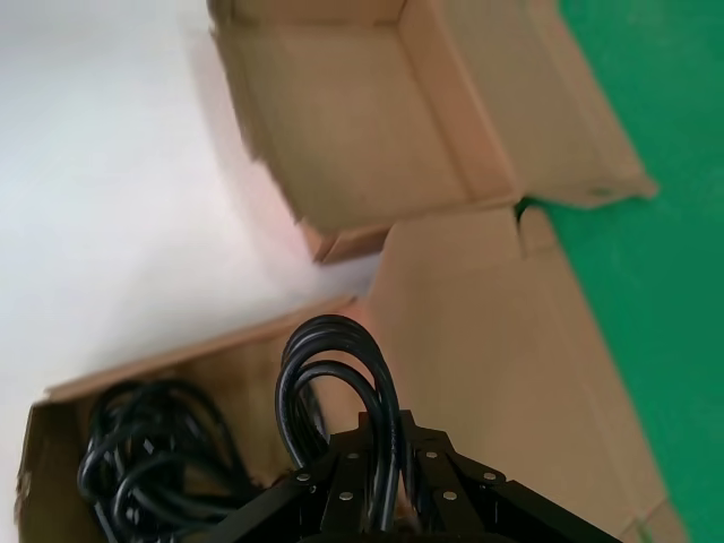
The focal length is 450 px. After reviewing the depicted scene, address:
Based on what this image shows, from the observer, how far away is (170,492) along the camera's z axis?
234 millimetres

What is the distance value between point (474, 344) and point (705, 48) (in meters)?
0.631

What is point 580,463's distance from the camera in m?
0.337

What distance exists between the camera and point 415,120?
42.9 cm

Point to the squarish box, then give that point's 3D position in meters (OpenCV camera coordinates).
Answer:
(352,126), at (-0.011, -0.134, 0.401)

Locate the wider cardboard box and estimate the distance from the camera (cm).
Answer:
[475,341], 33.1 cm

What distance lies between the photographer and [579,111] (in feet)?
1.619

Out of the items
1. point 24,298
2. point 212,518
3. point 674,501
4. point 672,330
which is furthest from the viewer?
point 672,330

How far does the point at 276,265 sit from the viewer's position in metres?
0.343

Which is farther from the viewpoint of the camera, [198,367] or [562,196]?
[562,196]

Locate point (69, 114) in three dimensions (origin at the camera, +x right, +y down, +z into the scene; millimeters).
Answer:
(-221, -119, 328)

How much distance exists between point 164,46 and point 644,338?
50.7 cm

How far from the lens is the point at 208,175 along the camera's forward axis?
347mm

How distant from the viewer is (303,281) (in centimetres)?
34.6

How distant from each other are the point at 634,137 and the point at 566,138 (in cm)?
11.9

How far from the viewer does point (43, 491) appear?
0.226 m

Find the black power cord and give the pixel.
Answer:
[334,379]

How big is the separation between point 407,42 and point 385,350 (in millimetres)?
330

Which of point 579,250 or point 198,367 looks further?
point 579,250

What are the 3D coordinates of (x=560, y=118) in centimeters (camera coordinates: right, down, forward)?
(20.9, -16.6, 47.0)
